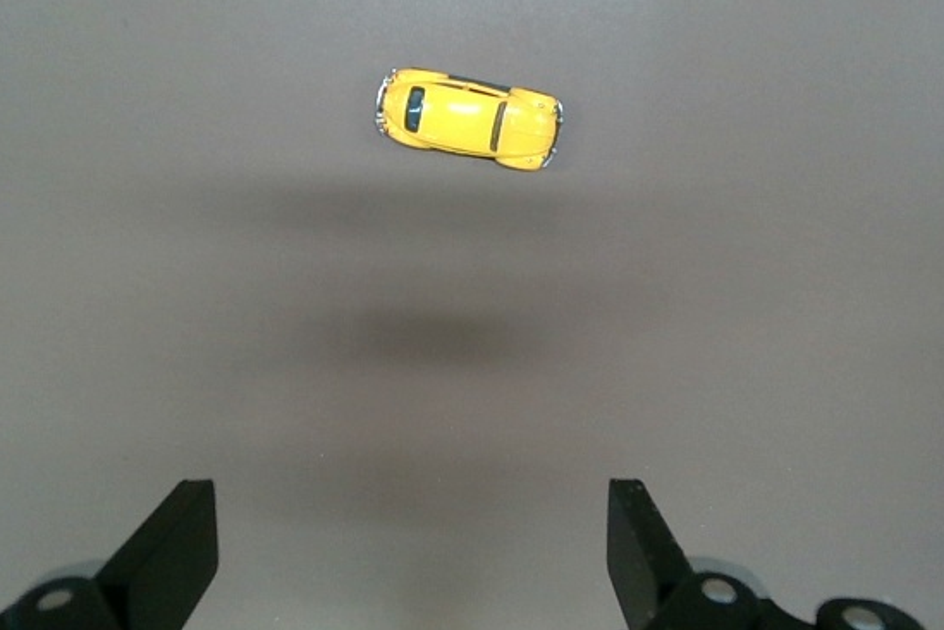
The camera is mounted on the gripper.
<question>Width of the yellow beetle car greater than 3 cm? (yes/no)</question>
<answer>yes</answer>
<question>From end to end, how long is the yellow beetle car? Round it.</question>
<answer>11 cm</answer>
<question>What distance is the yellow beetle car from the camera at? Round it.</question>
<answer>38 cm</answer>
